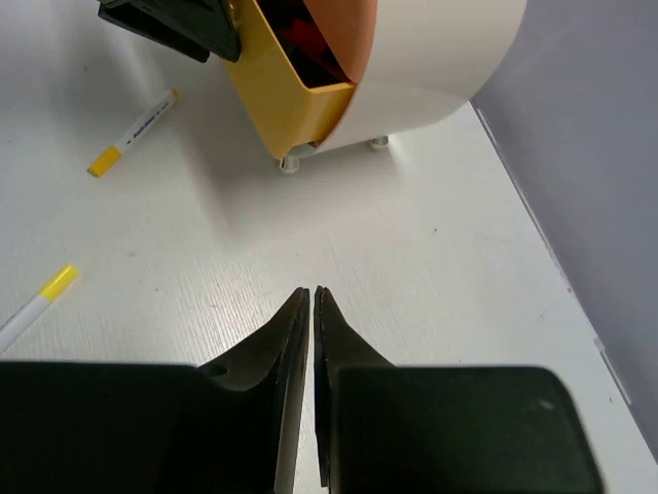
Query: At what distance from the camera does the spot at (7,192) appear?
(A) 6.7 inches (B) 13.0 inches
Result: B
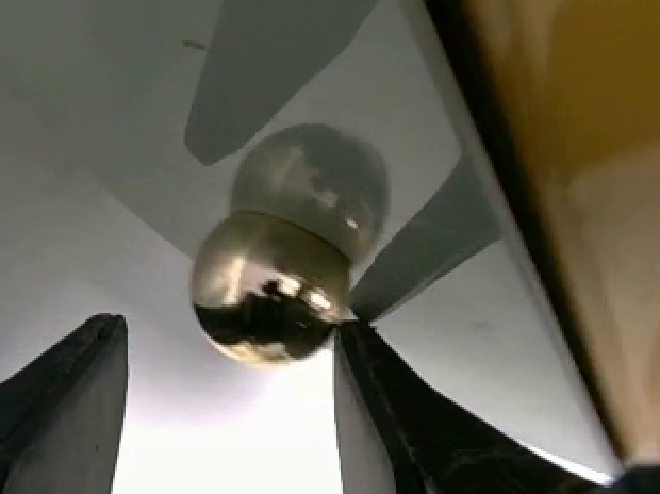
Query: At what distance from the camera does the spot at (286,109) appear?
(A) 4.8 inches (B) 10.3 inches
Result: A
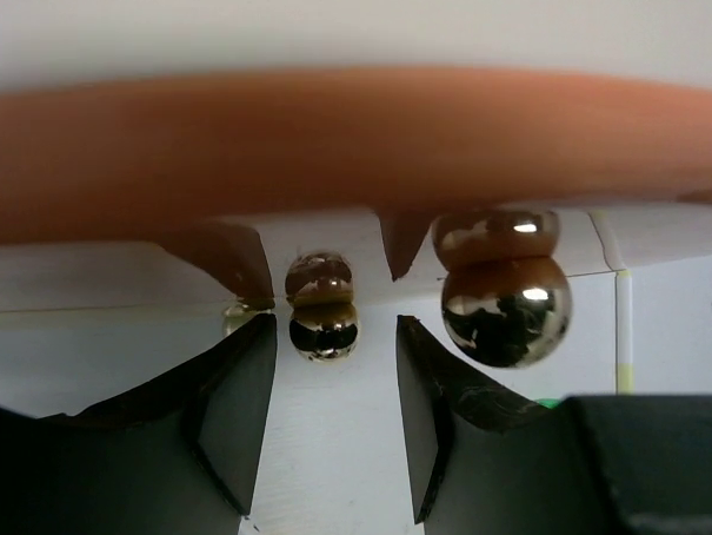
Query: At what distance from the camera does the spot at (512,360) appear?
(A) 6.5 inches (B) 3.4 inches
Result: B
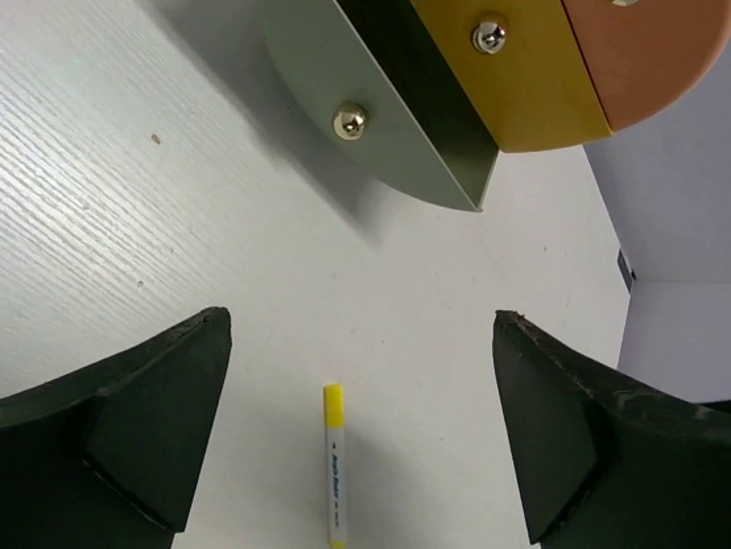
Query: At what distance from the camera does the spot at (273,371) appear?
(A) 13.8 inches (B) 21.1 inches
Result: A
